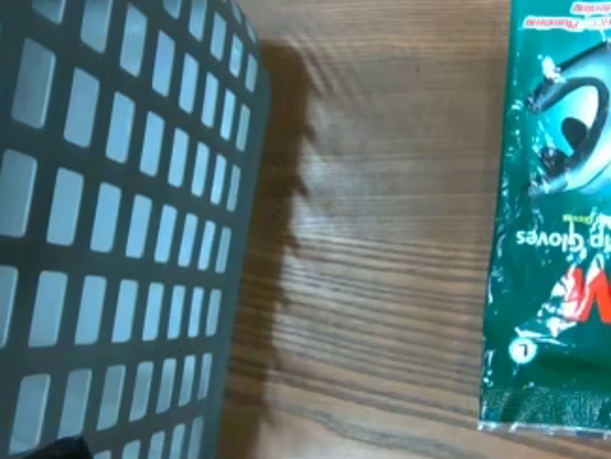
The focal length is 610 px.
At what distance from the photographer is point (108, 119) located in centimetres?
24.9

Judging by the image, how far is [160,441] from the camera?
1.033 feet

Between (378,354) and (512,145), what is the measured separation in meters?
0.149

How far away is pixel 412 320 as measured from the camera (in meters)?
0.367

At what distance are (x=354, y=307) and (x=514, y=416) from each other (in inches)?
4.62

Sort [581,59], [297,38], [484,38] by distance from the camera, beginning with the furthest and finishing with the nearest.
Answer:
[297,38]
[484,38]
[581,59]

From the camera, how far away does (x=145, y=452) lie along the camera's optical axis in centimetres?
30.1

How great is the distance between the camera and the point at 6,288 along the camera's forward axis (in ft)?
0.673

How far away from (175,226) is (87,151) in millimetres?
74

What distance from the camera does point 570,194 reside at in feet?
1.072

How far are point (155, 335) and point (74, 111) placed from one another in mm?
113

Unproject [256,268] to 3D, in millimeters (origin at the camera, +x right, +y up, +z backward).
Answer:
(-31, -26, -412)

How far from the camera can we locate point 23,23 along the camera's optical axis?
0.205 metres

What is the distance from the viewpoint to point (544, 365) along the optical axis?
12.58 inches

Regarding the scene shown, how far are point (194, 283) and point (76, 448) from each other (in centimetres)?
24.0

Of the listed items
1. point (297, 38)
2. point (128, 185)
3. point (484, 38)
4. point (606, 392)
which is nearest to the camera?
point (128, 185)

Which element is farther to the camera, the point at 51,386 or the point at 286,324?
the point at 286,324

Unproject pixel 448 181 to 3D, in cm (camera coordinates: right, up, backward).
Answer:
(8.9, 3.0, -37.2)

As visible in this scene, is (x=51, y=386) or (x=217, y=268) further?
(x=217, y=268)

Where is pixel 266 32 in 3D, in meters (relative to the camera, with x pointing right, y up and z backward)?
(-0.026, 0.136, -0.438)

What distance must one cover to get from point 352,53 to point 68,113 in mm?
228

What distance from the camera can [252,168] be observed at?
399mm

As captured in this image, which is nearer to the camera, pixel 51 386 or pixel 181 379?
pixel 51 386
